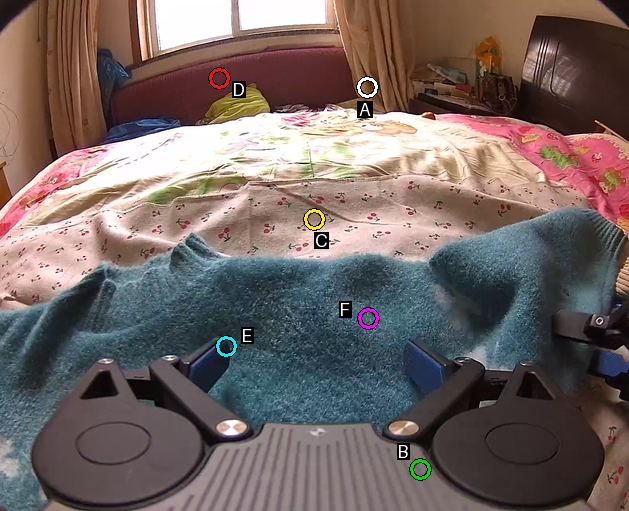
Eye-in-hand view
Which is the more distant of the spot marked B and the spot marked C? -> spot marked C
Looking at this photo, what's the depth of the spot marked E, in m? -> 0.13
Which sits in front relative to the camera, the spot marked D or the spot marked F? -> spot marked F
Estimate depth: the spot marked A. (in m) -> 1.46
